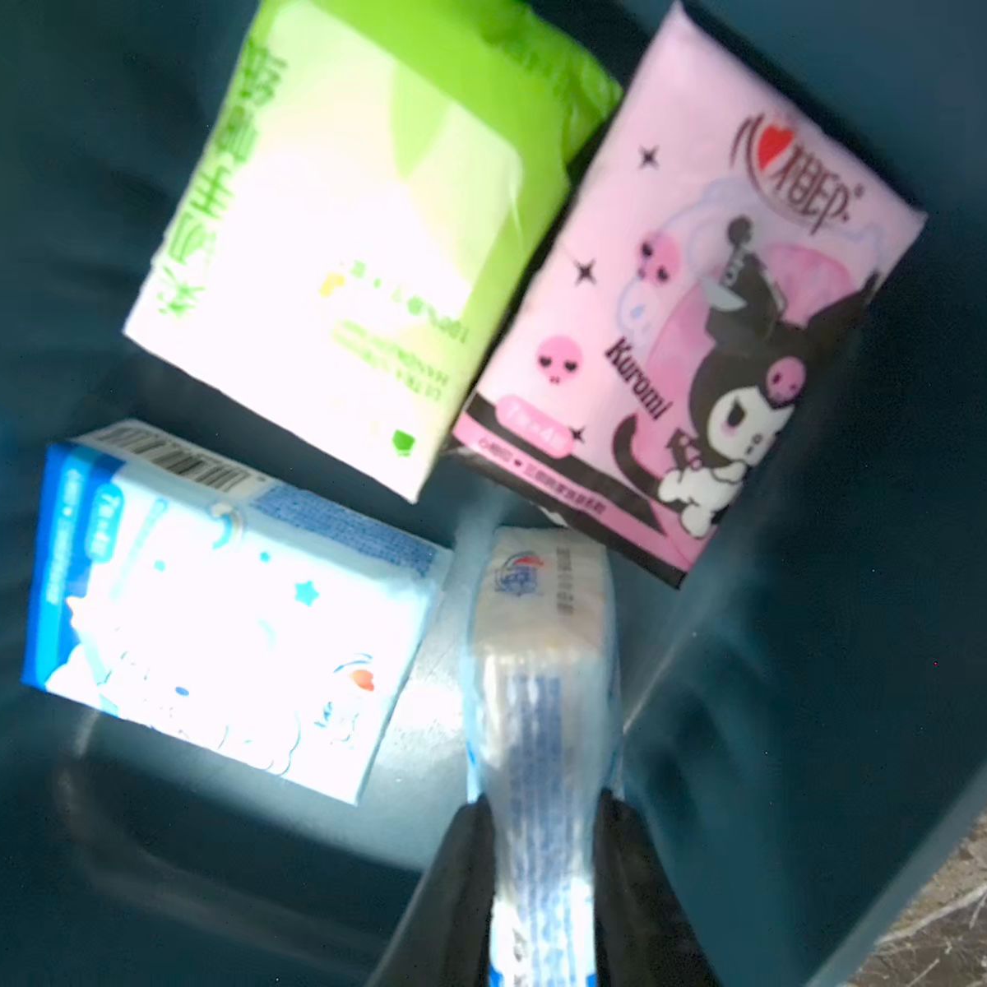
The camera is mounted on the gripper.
Turning the picture a quarter turn counterclockwise, is the blue-white packet at (229, 608) then below or above the pink packet at (734, 238)?
A. above
B. below
=> B
A scanner reads this picture one horizontal line at a time, beginning with the bottom line. Which of the pink packet at (734, 238) or the blue-white packet at (229, 608) does it reach first?
A. the blue-white packet
B. the pink packet
=> A
Scanning this photo from bottom to top, which do you reach first, the pink packet at (734, 238) or the blue-white packet at (229, 608)?
A. the pink packet
B. the blue-white packet
=> B
If someone looks at this photo as it is, which side, right or left, should they search for the pink packet at (734, 238)?
A. left
B. right
=> B
Would the blue-white packet at (229, 608) be in the half of this photo touching the neighbouring image if the neighbour went on the left?
A. no
B. yes
=> B
